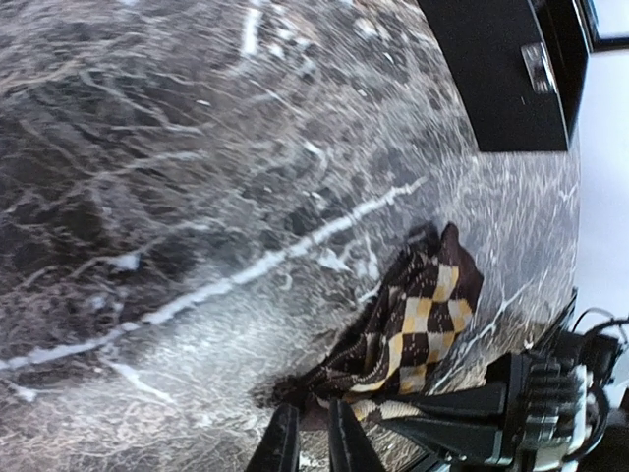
The camera sees the dark marble-patterned tabletop at column 146, row 197 at a depth of 12 centimetres.
Given the surface at column 374, row 236 and the surface at column 264, row 159, the farther one from the lens is the surface at column 374, row 236.
The surface at column 329, row 165 appears at a camera distance of 16 centimetres.
From where the picture was taken, the surface at column 272, row 143 is about 14 centimetres away.
The range from the camera to the surface at column 210, row 366 is 14 centimetres.
The vector from the surface at column 329, row 165 to the dark marble-patterned tabletop at column 146, row 197 has a length of 9 centimetres.
The surface at column 208, row 274 sits 13 centimetres from the camera.
The distance of the surface at column 258, row 79 from the surface at column 208, row 274 is about 9 centimetres.
